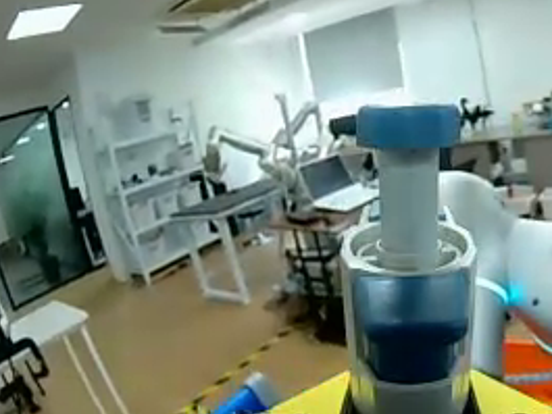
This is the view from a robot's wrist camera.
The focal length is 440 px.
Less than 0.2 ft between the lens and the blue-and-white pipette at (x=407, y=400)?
no
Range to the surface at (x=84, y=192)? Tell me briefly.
19.3 ft.
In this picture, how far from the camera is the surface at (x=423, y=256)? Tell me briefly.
Somewhere near 0.3 ft.
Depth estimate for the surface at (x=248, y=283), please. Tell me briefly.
Close to 12.4 ft.
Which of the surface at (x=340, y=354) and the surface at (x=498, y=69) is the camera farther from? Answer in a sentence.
The farther one is the surface at (x=498, y=69).
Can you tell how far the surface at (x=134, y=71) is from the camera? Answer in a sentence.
I'd estimate 16.4 ft.
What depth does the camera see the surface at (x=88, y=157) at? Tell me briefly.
Roughly 15.8 ft.
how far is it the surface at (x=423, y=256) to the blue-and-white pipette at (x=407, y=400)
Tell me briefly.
Roughly 0.1 ft.
